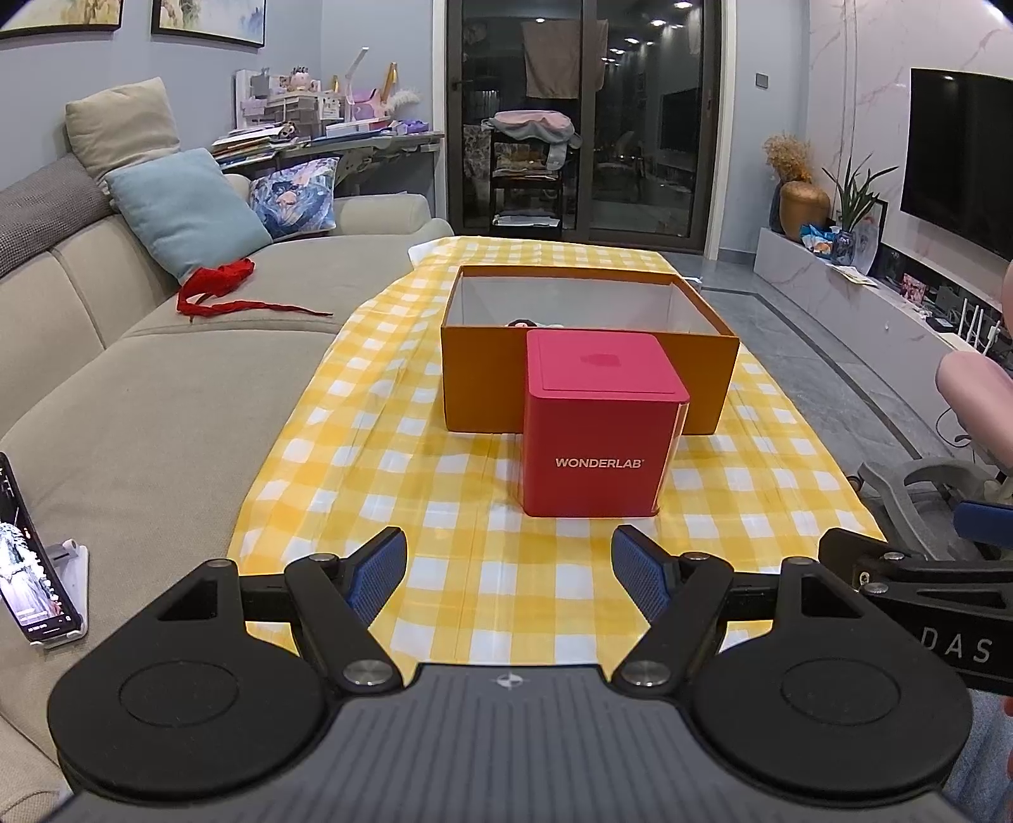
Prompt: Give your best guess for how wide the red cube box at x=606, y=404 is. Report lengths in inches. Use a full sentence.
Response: The real-world width of the red cube box at x=606, y=404 is close to 4.6 inches.

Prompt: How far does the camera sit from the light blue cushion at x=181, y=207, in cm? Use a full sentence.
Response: The distance between the lens and the light blue cushion at x=181, y=207 is 89.9 centimeters.

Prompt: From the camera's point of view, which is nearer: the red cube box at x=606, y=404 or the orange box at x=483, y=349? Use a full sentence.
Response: Between the red cube box at x=606, y=404 and the orange box at x=483, y=349, the one more in the foreground is the red cube box.

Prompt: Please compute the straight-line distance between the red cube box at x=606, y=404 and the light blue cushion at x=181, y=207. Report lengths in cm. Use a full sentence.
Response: The red cube box at x=606, y=404 and the light blue cushion at x=181, y=207 are 120.1 centimeters apart.

